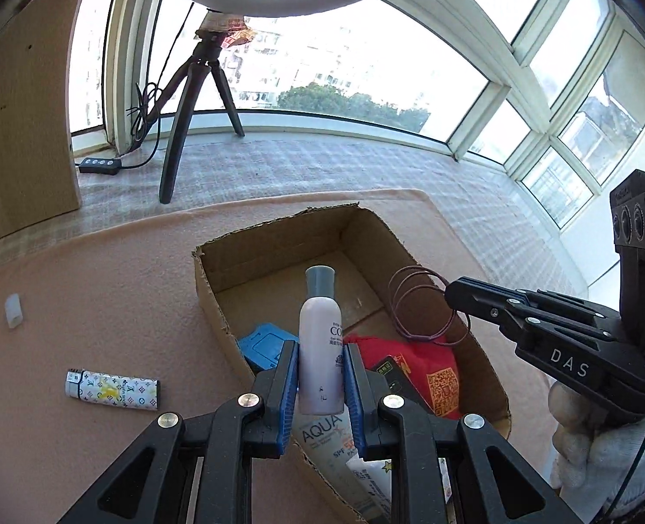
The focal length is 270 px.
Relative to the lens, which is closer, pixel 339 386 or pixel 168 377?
pixel 339 386

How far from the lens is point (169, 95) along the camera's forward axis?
0.243 m

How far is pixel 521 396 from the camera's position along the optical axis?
0.270 metres

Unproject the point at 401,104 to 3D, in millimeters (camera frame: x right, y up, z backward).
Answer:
(196, 399, -570)

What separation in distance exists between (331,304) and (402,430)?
2.75 inches

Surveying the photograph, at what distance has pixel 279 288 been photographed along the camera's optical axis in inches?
9.47

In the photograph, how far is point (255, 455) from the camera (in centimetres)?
6.2

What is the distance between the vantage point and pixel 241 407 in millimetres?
72

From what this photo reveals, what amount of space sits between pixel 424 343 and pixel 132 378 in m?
0.243

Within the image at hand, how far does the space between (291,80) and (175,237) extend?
1.199ft

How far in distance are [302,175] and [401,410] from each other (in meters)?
0.356

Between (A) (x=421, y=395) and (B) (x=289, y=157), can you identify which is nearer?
(A) (x=421, y=395)

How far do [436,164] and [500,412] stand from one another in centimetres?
64.3

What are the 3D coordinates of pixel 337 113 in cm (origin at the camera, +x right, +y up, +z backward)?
(3.3, 32.3, -51.9)

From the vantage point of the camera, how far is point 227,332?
0.457 ft

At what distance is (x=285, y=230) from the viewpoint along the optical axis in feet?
0.720

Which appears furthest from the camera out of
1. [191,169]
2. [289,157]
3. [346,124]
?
[346,124]

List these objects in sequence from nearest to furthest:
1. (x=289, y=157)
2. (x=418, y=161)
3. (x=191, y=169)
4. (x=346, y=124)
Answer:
(x=191, y=169), (x=289, y=157), (x=346, y=124), (x=418, y=161)

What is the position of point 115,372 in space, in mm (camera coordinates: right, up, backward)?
(-158, -81, -146)

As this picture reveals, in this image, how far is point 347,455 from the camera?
0.134m

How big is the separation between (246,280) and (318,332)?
134 millimetres

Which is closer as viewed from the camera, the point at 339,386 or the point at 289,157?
the point at 339,386

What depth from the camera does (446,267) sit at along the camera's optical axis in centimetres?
36.6
